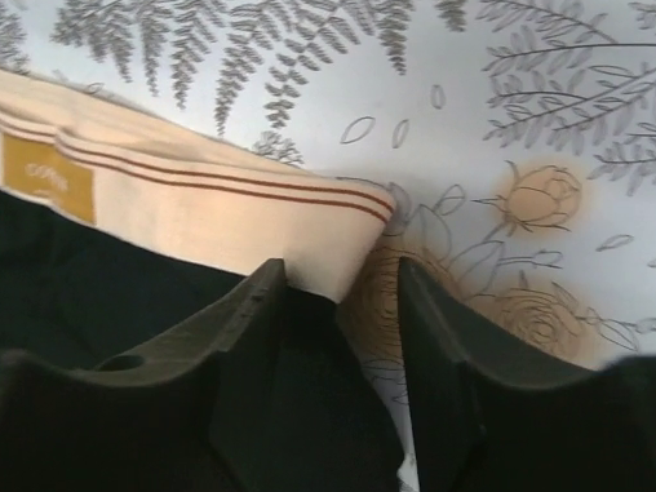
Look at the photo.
Query: Which gripper side, right or left, should face away from the beige waistband at (177, 193) for a sideways push, as the camera sees it?
A) right B) left
Result: A
Query: Relative to the gripper in the camera image, which side does the beige waistband at (177, 193) leave unoccupied, right or left?
A) right B) left
Result: A
